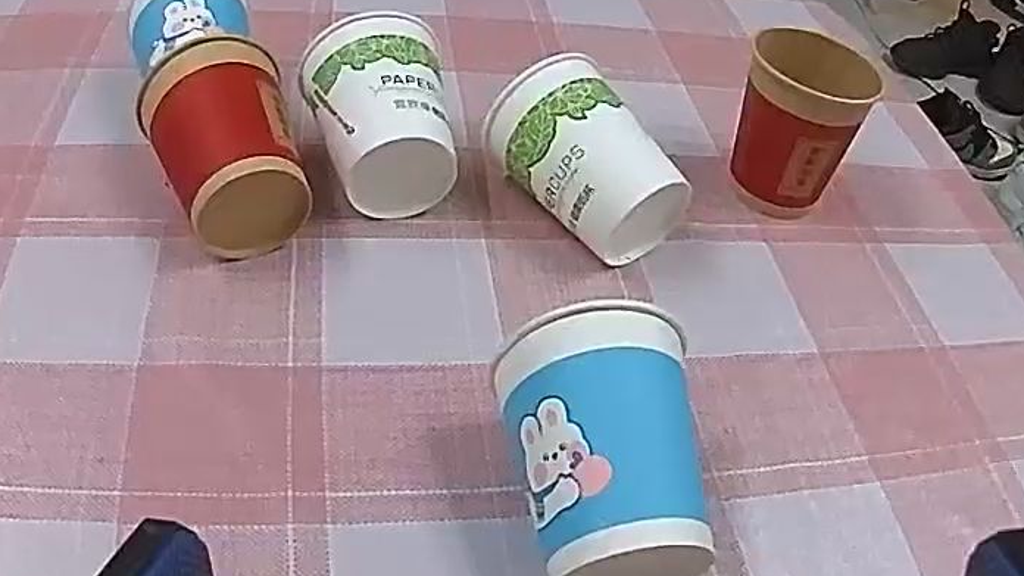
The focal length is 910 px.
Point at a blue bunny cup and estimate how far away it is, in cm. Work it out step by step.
Pixel: (589, 383)
Opposite edges: (515, 465), (697, 438)
Size in pixels = sqrt((697 - 515)**2 + (465 - 438)**2) = 184 px
Real size ~ 6.1 cm
Distance = focal length * real size / size in pixels = 910 * 6.1 / 184 = 30.2 cm
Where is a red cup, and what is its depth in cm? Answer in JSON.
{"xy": [212, 117], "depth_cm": 36.9}
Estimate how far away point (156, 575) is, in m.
0.10
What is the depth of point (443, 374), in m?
0.36
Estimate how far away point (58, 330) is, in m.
0.34
